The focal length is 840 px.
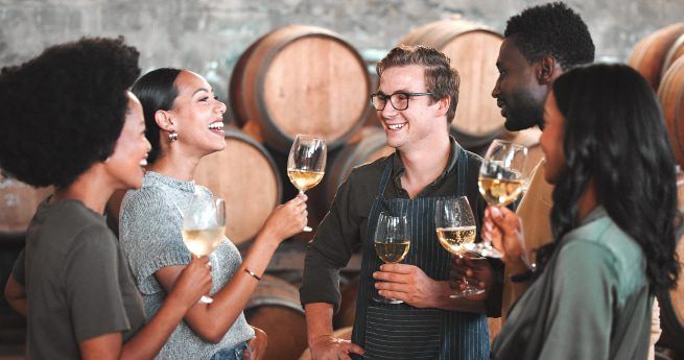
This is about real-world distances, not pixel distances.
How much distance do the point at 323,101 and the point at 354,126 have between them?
0.24 meters

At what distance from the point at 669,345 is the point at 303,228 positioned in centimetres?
216

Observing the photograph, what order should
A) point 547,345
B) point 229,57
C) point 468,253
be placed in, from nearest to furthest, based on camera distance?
point 547,345 < point 468,253 < point 229,57

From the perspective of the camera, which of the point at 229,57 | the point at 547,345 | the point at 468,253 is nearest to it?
the point at 547,345

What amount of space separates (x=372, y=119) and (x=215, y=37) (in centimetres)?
166

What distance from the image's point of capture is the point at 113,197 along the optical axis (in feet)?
14.0

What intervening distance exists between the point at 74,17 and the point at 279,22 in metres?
1.51

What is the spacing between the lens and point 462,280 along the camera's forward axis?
7.88 feet

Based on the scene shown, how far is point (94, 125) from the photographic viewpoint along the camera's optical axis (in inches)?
75.2

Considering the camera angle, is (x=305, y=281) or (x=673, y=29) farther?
(x=673, y=29)

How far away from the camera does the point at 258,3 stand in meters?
6.45

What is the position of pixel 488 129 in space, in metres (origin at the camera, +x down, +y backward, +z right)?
(-0.29, -4.90, 0.85)

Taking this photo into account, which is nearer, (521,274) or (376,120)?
(521,274)

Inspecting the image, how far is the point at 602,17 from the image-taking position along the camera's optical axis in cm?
714

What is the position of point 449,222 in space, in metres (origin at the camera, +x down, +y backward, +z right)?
(0.12, -2.32, 0.30)

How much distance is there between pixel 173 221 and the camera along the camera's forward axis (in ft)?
7.94

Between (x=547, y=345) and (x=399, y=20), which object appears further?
(x=399, y=20)

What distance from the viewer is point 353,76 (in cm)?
488

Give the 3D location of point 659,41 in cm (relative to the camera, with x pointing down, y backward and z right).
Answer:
(-80, -486, 183)

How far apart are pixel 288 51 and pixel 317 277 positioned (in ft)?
7.33

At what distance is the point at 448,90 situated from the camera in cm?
279

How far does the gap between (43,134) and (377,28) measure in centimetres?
506

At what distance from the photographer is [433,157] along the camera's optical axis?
2.73m
